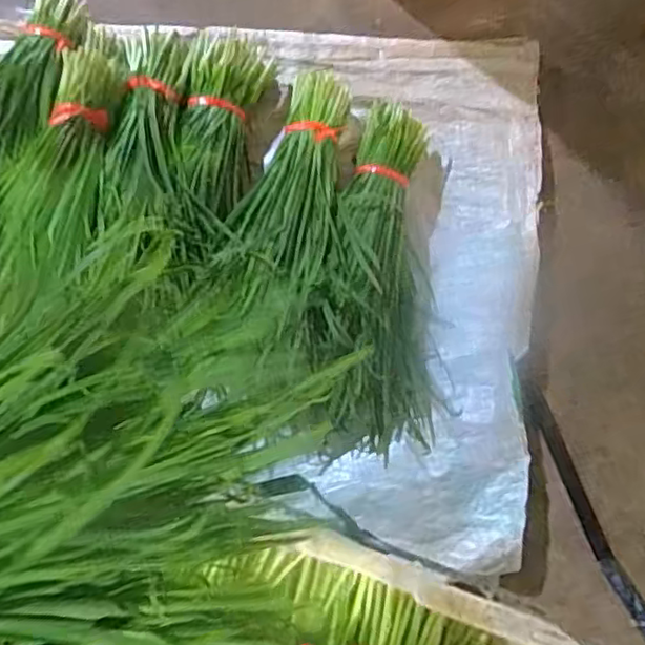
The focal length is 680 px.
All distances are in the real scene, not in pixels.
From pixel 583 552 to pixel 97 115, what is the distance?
3.001ft

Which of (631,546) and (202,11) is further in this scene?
(202,11)

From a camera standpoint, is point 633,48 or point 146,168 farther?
point 633,48

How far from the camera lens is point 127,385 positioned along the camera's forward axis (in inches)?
16.02

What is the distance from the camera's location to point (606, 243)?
1018 millimetres

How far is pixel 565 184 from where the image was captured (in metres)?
1.07

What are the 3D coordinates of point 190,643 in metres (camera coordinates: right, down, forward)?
(-0.085, 0.207, 0.438)

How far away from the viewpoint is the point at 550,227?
1.01 metres

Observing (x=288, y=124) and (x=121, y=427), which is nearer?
(x=121, y=427)

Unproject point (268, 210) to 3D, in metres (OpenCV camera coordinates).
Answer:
(-0.079, -0.163, 0.992)

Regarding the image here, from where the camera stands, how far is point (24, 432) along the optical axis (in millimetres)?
407

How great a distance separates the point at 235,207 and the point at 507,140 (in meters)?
0.43

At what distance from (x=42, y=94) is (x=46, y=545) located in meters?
0.79

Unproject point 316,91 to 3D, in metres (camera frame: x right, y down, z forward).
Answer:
(-0.009, -0.348, 1.027)

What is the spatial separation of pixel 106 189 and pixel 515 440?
67.2 cm

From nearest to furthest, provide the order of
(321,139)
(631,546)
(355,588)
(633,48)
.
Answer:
(355,588), (631,546), (321,139), (633,48)

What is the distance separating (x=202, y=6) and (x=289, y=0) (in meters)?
0.15

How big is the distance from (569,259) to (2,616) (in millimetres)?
850

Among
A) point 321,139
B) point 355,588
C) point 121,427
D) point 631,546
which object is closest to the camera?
point 121,427

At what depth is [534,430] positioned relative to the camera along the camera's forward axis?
37.63 inches

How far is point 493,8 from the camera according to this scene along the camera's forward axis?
1.16 metres

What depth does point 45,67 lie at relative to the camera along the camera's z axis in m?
1.01

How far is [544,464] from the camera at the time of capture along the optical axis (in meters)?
0.94
